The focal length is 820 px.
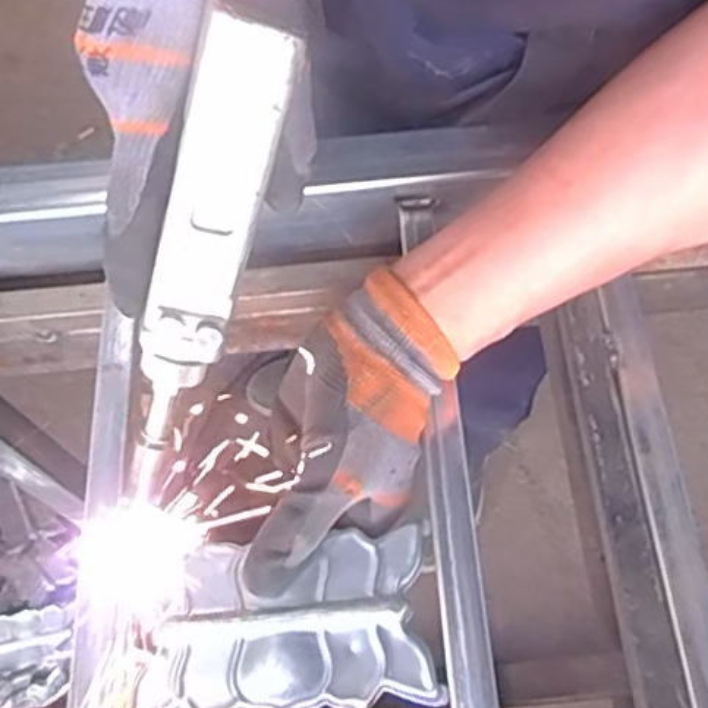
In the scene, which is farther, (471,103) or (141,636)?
(471,103)

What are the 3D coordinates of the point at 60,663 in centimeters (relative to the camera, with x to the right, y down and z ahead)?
(-38.8, 41.1, 112.7)

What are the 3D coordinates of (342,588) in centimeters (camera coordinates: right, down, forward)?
(-0.5, 10.9, 38.4)

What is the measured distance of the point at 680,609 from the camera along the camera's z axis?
35.7 cm

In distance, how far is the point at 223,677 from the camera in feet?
1.195

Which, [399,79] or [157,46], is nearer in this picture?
[157,46]

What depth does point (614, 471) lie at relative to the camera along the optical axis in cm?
39.0

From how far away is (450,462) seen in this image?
0.404 metres

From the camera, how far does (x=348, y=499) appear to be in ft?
1.221

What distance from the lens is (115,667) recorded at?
0.373 metres

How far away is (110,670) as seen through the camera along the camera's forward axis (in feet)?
1.220

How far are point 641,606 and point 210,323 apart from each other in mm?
225

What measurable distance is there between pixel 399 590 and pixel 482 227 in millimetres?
171

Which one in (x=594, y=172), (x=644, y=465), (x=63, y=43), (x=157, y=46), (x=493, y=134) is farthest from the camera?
(x=63, y=43)

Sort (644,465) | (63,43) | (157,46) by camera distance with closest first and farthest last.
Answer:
(157,46) → (644,465) → (63,43)

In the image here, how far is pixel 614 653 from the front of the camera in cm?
37.6

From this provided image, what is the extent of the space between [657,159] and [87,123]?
156.3 cm

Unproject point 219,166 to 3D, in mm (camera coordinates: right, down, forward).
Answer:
(-49, -68, 304)

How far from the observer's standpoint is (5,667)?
1137mm

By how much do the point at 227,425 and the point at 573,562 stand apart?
914 millimetres

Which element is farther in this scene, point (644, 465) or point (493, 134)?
point (493, 134)

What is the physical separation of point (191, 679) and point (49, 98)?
1.630 meters

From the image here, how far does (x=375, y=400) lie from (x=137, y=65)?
6.58 inches
